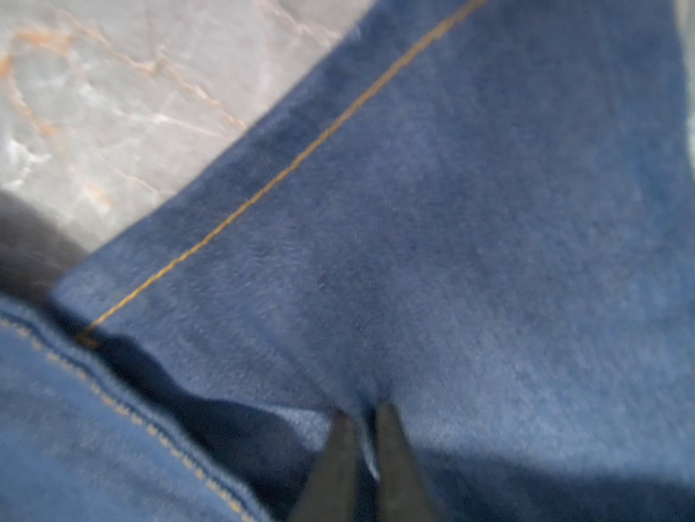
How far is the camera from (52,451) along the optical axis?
0.10m

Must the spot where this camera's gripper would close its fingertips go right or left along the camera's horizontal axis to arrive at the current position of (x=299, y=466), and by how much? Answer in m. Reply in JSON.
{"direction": "left", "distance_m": 0.019}

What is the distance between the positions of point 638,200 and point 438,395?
7.5 centimetres

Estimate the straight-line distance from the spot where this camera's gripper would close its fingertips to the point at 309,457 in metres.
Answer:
0.02

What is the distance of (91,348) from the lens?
9.0 centimetres

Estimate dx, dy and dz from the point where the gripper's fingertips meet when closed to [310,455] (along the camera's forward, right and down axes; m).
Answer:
(0.003, -0.015, 0.010)

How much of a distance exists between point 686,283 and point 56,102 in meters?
0.17

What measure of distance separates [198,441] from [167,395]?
0.02 meters

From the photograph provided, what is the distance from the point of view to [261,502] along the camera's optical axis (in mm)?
100

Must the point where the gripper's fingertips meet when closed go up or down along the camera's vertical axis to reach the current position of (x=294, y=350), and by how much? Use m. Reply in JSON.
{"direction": "up", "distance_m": 0.025}

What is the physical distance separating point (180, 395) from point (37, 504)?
0.231 feet

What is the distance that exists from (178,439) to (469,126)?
11.9 cm

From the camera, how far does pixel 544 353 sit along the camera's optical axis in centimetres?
8.7

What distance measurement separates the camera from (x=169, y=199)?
8.1 centimetres

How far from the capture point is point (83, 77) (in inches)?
2.95

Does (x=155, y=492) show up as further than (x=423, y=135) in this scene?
Yes

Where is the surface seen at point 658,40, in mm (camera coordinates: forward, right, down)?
(64, 72, -47)

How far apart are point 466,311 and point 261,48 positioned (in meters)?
0.08

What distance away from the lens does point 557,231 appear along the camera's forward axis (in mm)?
78

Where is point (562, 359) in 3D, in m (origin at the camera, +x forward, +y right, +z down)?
(0.087, 0.065, 0.028)

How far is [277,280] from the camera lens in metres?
0.08

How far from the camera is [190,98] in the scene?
75mm

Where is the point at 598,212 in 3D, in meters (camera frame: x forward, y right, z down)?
(0.075, 0.067, -0.012)
